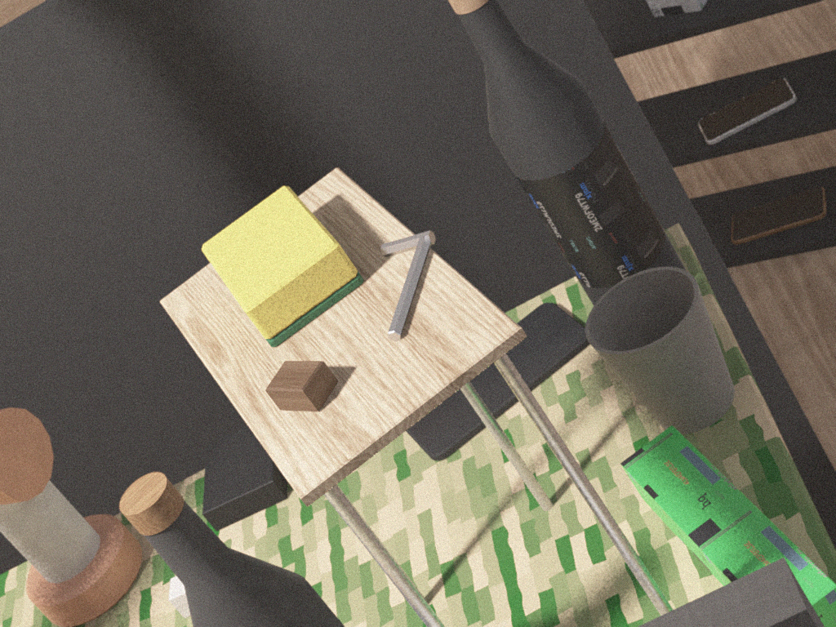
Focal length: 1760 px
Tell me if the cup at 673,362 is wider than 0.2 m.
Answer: no
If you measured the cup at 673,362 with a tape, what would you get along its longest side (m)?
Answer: 0.12 m
